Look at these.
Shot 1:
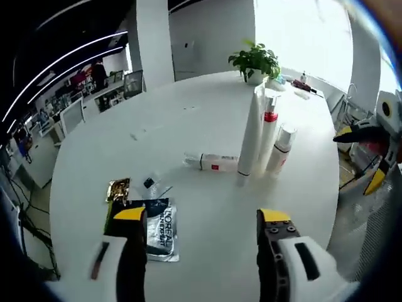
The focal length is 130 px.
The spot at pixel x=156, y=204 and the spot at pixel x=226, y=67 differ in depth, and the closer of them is the spot at pixel x=156, y=204.
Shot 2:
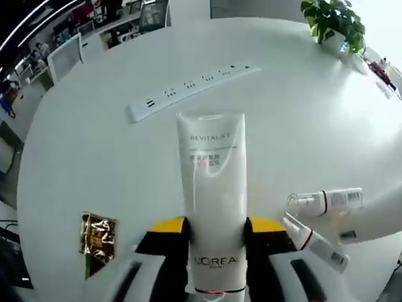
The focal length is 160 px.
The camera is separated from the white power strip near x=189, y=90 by 27.7 centimeters.
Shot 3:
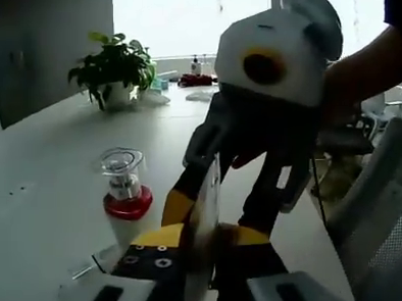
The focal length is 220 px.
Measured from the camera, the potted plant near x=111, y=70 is 77.0 centimeters away.
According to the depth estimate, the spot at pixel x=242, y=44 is 11.2 centimeters from the camera.
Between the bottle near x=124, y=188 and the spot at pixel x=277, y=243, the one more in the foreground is the bottle near x=124, y=188.
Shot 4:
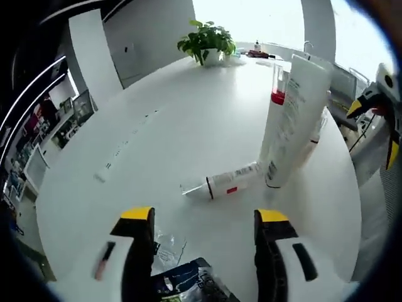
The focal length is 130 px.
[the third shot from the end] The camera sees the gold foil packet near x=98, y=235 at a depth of 15.1 centimeters.
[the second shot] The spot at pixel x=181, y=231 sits 8.8 centimeters from the camera.
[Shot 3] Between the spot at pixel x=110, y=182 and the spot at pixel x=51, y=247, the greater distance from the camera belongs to the spot at pixel x=51, y=247.
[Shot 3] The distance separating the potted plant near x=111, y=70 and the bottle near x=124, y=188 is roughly 75.8 centimeters.
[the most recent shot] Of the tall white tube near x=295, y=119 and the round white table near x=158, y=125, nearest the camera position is the tall white tube.
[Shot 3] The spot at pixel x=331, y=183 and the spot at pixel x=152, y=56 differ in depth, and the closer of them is the spot at pixel x=331, y=183.
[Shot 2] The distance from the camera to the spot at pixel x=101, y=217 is 16.5 centimeters.
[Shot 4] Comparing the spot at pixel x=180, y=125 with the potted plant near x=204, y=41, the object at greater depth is the potted plant near x=204, y=41.
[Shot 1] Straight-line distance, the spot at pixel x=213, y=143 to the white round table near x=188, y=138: 7.3 centimeters.
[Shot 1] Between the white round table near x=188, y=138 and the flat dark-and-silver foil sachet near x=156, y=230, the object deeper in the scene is the white round table.
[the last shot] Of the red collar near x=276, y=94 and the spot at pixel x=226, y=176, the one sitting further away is the spot at pixel x=226, y=176.
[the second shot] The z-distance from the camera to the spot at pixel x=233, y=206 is 9.5 centimeters.
